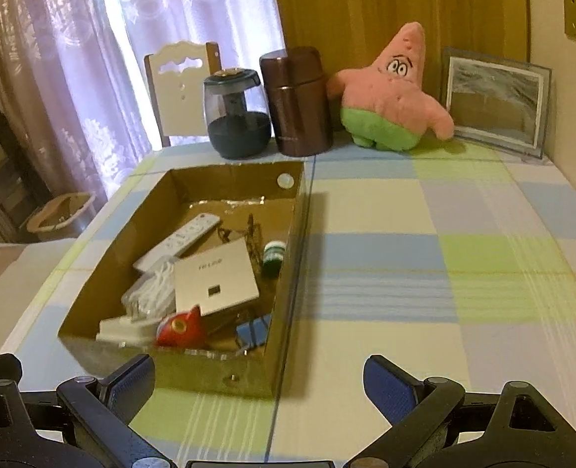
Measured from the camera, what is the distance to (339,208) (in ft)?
1.722

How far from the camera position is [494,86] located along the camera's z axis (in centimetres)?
57.3

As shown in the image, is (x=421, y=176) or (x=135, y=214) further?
(x=421, y=176)

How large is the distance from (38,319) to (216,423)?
0.312 meters

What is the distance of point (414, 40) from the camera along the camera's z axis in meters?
0.564

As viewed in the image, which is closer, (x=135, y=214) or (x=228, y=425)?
(x=228, y=425)

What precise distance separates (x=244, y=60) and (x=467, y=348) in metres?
1.517

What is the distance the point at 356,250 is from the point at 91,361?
1.064 feet

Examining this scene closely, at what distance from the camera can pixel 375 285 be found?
395 millimetres

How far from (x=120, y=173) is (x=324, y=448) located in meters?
1.879

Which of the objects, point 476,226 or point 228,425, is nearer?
point 228,425

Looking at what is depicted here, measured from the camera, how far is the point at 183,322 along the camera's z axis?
0.303 m

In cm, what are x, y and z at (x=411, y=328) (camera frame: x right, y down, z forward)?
(12.1, 9.0, 34.1)

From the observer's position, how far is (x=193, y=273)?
38.4 cm

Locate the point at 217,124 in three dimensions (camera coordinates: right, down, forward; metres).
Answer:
(-0.132, -0.213, 0.686)

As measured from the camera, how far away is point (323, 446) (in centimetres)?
25.9

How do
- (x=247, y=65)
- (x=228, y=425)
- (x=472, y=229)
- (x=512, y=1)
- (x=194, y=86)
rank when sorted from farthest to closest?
(x=247, y=65)
(x=194, y=86)
(x=512, y=1)
(x=472, y=229)
(x=228, y=425)

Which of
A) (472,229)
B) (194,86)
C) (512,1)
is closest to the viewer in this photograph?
(472,229)

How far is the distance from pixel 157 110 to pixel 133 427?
1414 millimetres

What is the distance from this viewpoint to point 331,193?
561 mm

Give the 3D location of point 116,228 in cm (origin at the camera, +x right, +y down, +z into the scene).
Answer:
(-28.1, -1.3, 56.6)

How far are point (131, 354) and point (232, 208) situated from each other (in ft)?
1.020

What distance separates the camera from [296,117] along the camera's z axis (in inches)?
25.35
